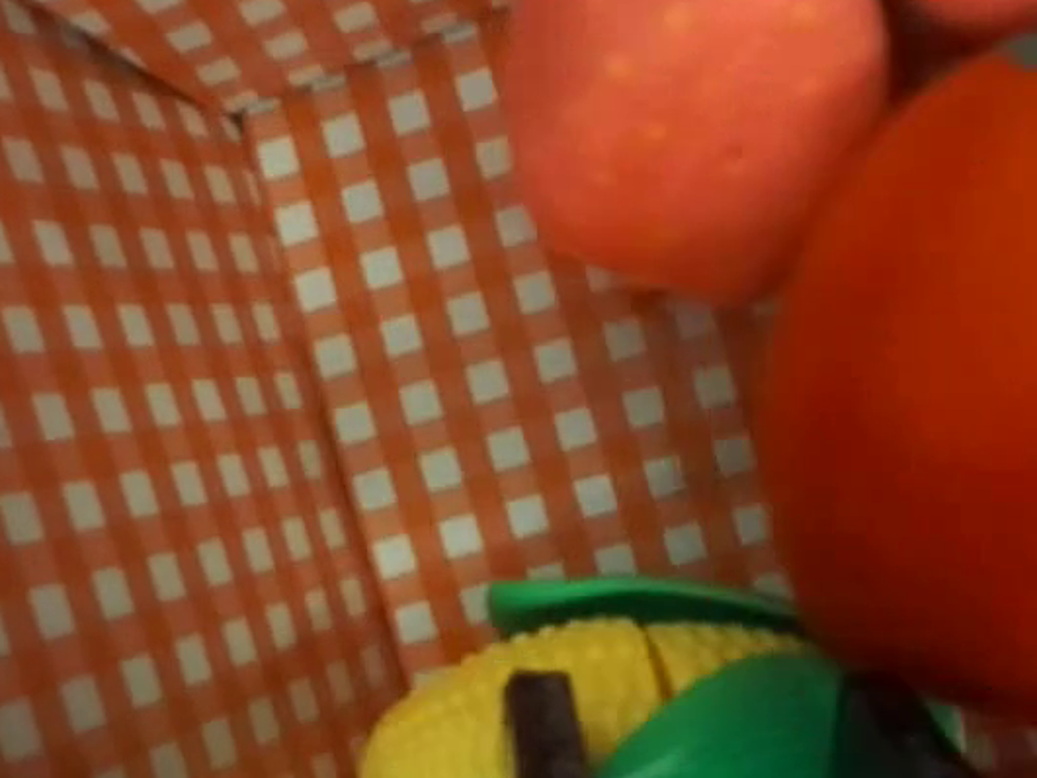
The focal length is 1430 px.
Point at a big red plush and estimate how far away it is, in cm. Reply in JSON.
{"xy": [694, 75], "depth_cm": 16.3}
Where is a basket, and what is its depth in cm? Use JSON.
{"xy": [182, 388], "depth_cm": 17.9}
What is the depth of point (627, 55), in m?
0.164
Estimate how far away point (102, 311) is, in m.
0.166
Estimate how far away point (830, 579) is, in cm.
15.8
